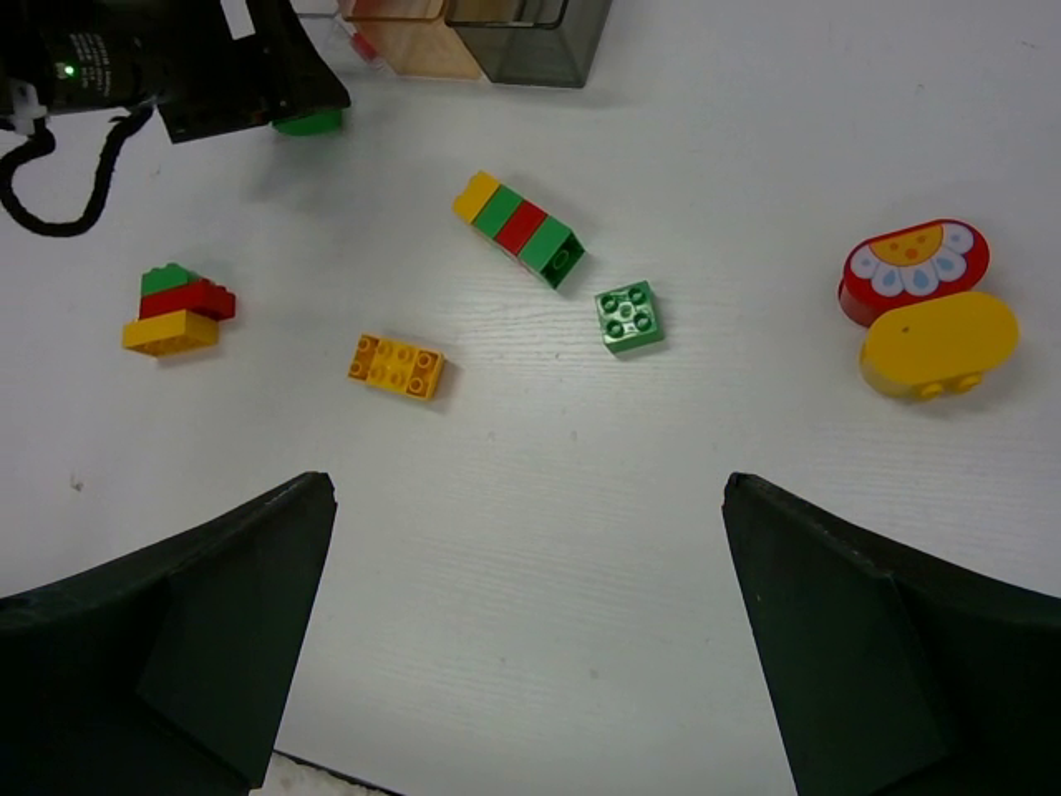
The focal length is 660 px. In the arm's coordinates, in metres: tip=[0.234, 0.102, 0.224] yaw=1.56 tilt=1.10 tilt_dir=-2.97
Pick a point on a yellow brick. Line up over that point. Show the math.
Yellow brick: pixel (174, 332)
Going straight down, the gripper lands at: (672, 517)
Gap right in the image ≈ -0.347 m
Gap up in the image ≈ 0.135 m
Image right, in the arm's axes = (cos(yaw), sin(yaw)) = (cos(1.56), sin(1.56)) = (0.011, 1.000)
Image up, in the arm's axes = (-sin(yaw), cos(yaw)) = (-1.000, 0.011)
Move = gap right * image right + gap up * image up = -0.347 * (0.011, 1.000) + 0.135 * (-1.000, 0.011) = (-0.139, -0.346) m
New position = tip + move = (0.234, 0.102) + (-0.139, -0.346) = (0.095, -0.244) m
Length of the move = sqrt((-0.139)^2 + (-0.346)^2) = 0.373 m
Lined up to begin with (within 0.02 m)? 0.373 >= 0.02, so no
